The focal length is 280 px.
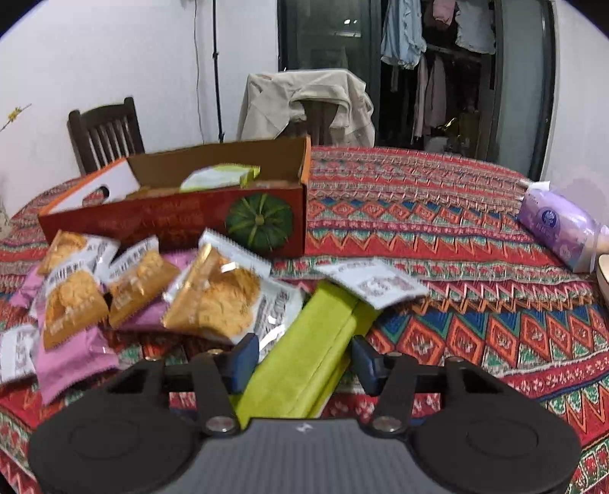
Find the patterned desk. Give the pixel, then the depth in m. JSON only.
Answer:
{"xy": [457, 235], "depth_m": 0.294}

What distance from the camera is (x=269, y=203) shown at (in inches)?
8.68

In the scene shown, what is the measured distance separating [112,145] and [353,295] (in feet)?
3.838

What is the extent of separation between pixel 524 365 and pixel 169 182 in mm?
532

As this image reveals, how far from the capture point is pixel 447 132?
302.3 cm

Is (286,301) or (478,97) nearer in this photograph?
(286,301)

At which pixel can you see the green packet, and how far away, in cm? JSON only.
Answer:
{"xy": [305, 353], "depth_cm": 13.0}

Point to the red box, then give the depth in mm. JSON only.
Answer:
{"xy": [183, 220], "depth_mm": 229}

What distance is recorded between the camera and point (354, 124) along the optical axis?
1030mm

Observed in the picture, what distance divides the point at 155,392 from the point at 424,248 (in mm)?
267

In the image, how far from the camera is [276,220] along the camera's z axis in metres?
0.230

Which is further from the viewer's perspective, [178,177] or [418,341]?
[178,177]

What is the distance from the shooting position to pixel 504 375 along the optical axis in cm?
14.7

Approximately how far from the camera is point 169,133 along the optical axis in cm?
127.2

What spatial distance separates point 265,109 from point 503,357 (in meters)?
1.159

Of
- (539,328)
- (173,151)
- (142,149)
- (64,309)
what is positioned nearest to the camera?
(64,309)

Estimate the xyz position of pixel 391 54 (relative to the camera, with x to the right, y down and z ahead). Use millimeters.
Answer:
(742, -1912, 1825)

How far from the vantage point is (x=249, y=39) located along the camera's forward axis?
1.312 m

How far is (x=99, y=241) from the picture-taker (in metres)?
0.224

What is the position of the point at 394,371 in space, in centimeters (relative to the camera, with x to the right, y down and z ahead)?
(2.8, 3.1, 8.3)
